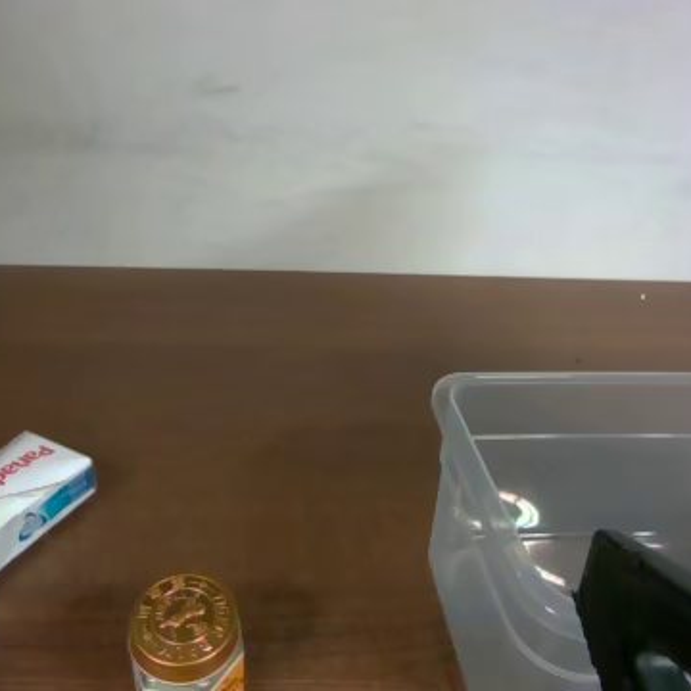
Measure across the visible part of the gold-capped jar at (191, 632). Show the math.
Real size ≈ 4.0 cm
Opposite edges: (129, 632), (240, 632)
Size in pixels = 240 - 129 = 111 px
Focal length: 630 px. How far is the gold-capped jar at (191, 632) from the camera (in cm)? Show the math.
Distance = focal length · real size / size in pixels = 630 · 4.0 / 111 = 22.7 cm
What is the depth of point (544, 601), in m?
0.189
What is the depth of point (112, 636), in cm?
27.3
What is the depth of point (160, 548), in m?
0.318
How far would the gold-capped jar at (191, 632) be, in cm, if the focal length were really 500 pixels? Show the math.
Distance = focal length · real size / size in pixels = 500 · 4.0 / 111 = 18.0 cm
